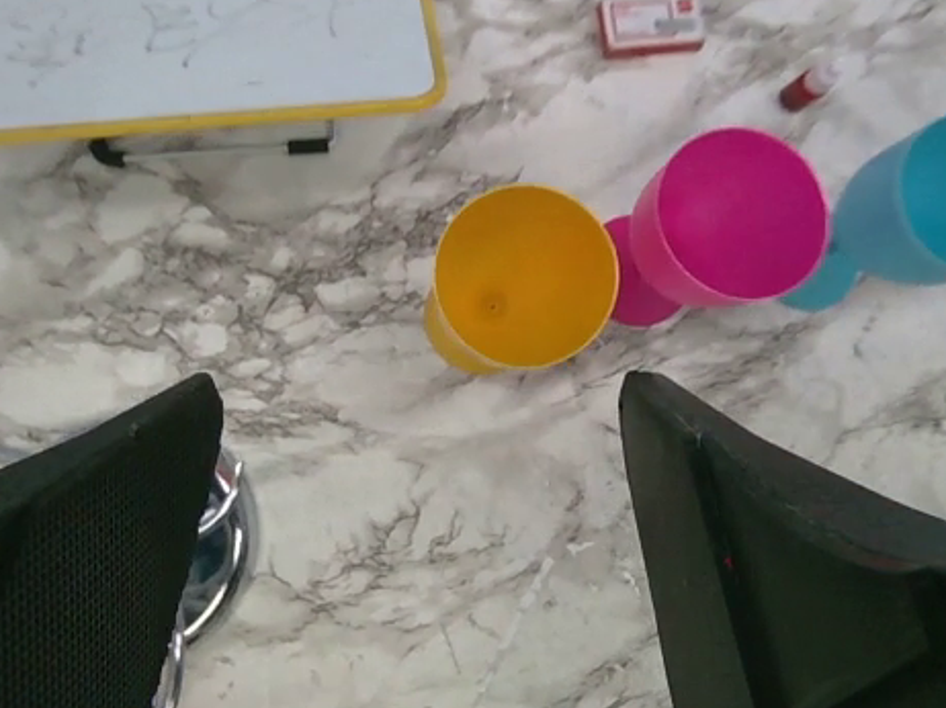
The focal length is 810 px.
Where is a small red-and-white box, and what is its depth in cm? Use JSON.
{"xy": [637, 25], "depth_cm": 54.3}
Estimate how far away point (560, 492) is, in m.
0.506
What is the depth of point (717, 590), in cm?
9.6
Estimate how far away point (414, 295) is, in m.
0.517
